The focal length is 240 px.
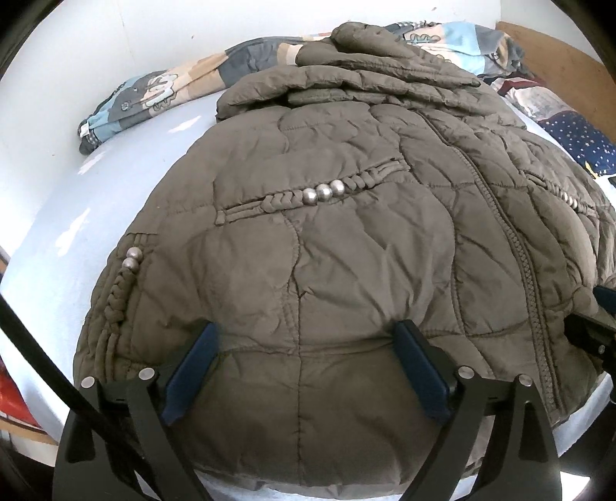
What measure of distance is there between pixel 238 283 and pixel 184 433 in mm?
80

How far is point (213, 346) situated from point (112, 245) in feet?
0.621

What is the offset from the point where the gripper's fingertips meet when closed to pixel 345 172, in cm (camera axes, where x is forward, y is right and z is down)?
(1.8, 2.6, -9.1)

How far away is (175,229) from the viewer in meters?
0.131

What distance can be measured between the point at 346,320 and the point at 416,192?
3.57 inches

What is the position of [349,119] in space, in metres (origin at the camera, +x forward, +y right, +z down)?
(0.193, 0.041, -0.129)

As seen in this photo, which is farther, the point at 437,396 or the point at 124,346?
the point at 124,346

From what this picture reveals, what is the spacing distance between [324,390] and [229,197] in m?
0.125

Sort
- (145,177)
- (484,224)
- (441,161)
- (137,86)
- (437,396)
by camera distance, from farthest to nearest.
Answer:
1. (137,86)
2. (145,177)
3. (441,161)
4. (484,224)
5. (437,396)

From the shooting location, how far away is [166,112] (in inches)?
20.50

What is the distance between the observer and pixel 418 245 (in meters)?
0.114

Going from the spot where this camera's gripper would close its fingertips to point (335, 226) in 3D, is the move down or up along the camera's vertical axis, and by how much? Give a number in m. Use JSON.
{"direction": "up", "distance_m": 0.052}

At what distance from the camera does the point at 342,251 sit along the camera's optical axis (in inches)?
4.72

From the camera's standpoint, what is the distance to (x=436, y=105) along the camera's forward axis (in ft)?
0.709

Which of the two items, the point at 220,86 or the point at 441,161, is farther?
the point at 220,86

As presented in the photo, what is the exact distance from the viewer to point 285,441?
7.7cm

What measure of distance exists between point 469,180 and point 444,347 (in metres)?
0.117

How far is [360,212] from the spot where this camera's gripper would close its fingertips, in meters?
0.068

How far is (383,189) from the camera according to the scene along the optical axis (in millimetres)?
137

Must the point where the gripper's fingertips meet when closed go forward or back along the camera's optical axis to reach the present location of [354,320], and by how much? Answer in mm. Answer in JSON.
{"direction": "back", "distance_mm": 29}

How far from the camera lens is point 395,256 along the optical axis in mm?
114

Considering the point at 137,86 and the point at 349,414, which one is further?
the point at 137,86

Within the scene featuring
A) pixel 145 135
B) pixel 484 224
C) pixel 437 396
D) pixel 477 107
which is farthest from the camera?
pixel 145 135

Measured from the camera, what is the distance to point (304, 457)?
0.236 ft

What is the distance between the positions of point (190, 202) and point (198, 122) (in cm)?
33.0

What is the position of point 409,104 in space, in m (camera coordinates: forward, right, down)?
(0.223, 0.123, -0.184)

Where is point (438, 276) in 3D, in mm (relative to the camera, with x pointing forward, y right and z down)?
(105, 66, 10)
